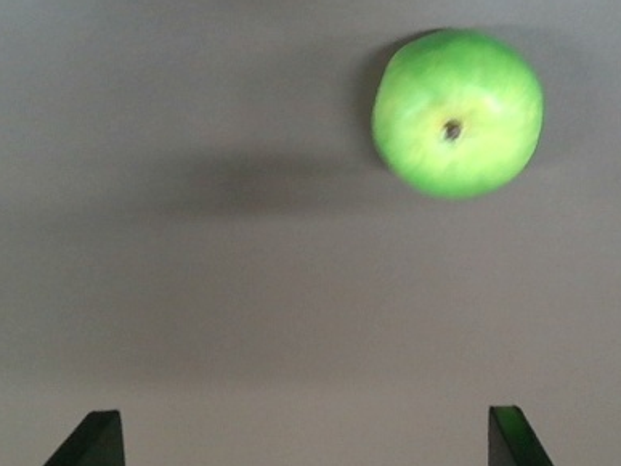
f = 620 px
Question: What would you say the width of the apple is? No need to be exact.
Answer: 8 cm

Question: How far is the apple from me, looking through this camera? No need to be exact.
Answer: 27 cm

